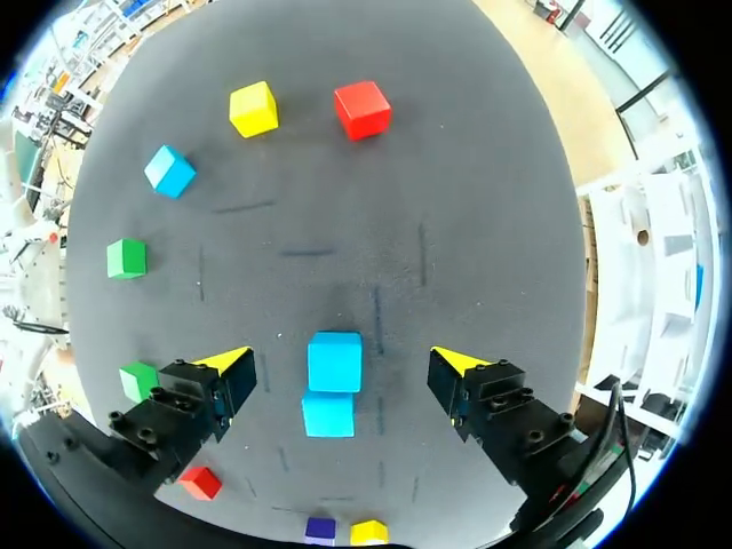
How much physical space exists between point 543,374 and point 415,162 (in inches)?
8.52

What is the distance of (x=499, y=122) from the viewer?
0.159 m

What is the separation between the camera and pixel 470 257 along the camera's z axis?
15.6cm

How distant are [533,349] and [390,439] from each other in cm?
14.0

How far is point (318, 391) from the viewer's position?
0.438 ft

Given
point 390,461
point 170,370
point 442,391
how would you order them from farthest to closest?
point 390,461 > point 442,391 > point 170,370

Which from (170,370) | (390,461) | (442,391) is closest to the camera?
(170,370)

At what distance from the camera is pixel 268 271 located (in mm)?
160

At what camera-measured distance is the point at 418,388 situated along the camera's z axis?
0.505 feet

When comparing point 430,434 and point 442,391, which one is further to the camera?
point 430,434

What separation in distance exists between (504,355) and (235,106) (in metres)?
0.280

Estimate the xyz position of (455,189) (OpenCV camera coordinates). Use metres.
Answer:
(0.077, -0.056, 0.159)

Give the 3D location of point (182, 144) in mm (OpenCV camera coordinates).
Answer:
(-159, -115, 167)

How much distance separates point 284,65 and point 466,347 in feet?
0.963

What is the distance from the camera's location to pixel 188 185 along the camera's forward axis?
165 millimetres

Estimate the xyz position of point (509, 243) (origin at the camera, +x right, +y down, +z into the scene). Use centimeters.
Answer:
(12.2, -1.8, 15.6)

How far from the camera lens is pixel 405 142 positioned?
6.34 inches

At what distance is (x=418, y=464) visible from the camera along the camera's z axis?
15.0cm

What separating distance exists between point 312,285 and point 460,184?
12.9cm

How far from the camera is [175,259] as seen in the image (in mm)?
162

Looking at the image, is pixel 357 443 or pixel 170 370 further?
pixel 357 443

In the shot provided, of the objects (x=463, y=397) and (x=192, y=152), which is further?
(x=192, y=152)

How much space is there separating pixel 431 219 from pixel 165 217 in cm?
21.9
